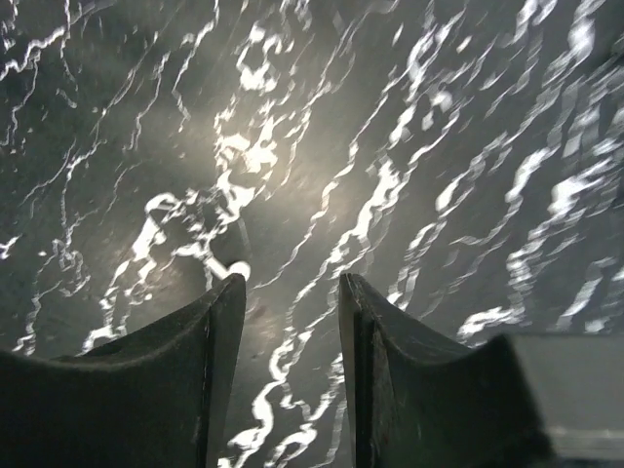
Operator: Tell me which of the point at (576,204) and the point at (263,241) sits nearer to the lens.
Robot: The point at (263,241)
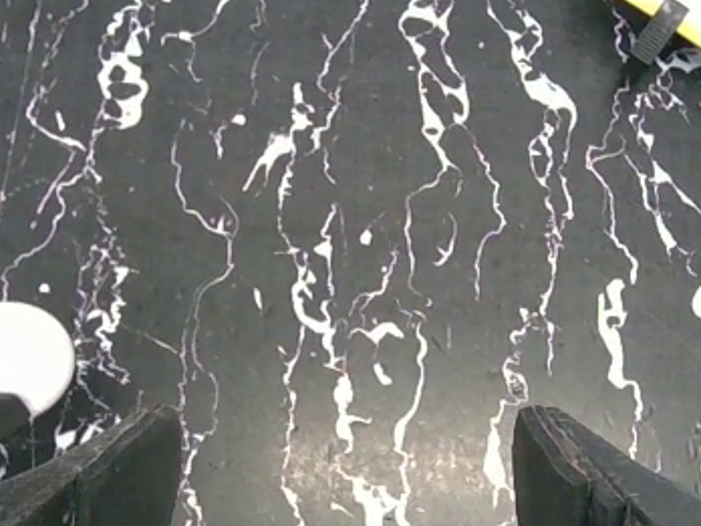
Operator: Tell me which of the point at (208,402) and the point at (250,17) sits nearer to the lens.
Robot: The point at (208,402)
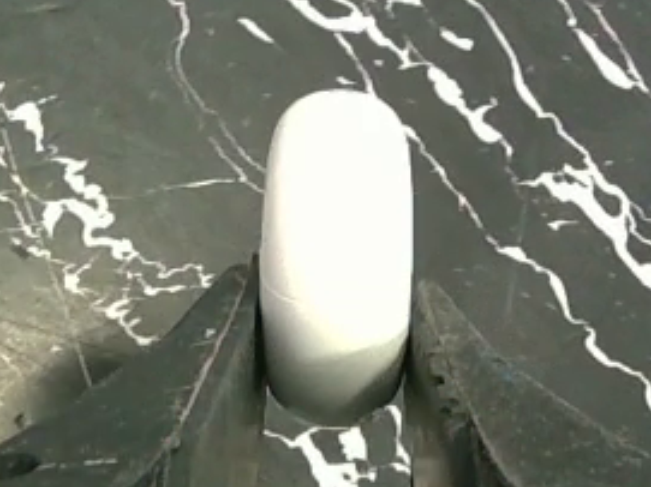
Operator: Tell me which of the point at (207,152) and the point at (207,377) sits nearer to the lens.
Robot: The point at (207,377)
